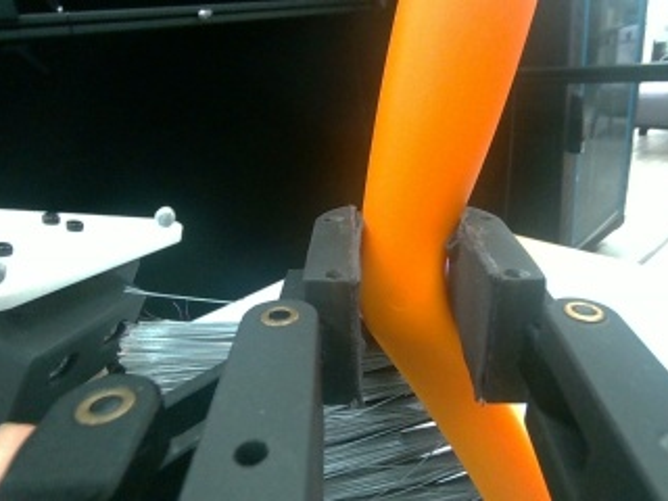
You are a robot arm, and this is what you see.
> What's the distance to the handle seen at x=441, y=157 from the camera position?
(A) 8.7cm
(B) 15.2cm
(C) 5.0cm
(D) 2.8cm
A
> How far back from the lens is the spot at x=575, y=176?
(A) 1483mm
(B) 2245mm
A
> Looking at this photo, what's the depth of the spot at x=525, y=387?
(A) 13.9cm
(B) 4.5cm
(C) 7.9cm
C
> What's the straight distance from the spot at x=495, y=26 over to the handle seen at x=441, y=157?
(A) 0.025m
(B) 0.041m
A
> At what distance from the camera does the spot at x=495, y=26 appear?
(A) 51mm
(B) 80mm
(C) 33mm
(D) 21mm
B
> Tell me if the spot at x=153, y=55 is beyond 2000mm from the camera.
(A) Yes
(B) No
B
